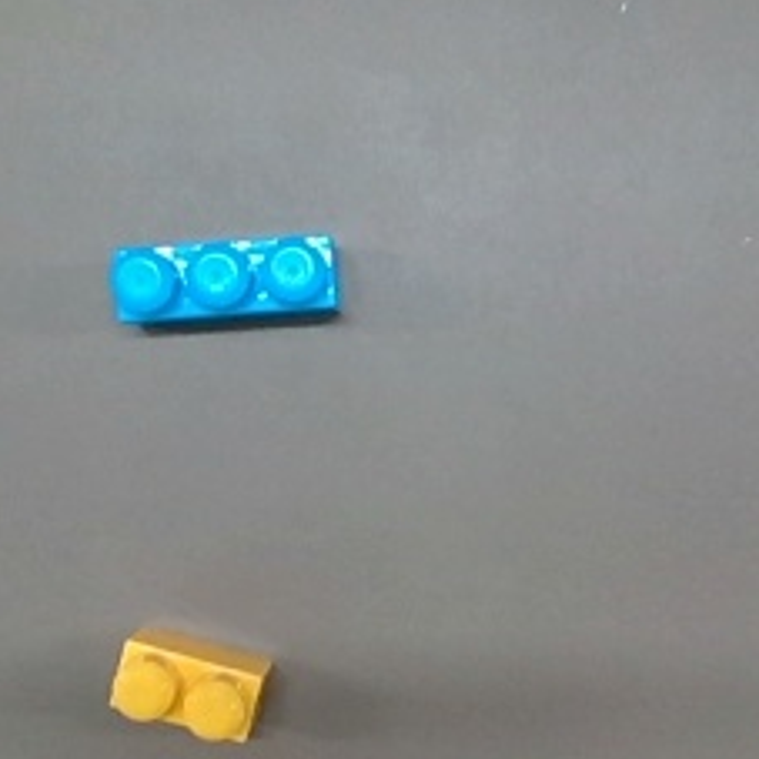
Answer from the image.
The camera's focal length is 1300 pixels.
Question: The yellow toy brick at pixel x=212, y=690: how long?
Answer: 6.2 centimetres.

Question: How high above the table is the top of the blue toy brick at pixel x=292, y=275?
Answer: 5.2 centimetres.

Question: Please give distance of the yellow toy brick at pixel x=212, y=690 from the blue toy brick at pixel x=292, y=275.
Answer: 18.0 centimetres.

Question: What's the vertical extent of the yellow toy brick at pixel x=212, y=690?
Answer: 5.0 centimetres.

